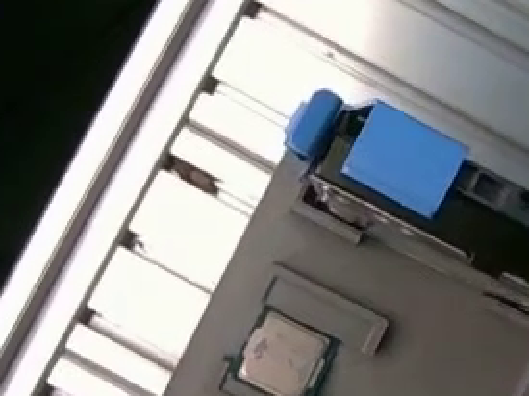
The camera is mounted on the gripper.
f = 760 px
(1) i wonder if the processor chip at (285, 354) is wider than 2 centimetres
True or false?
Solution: True.
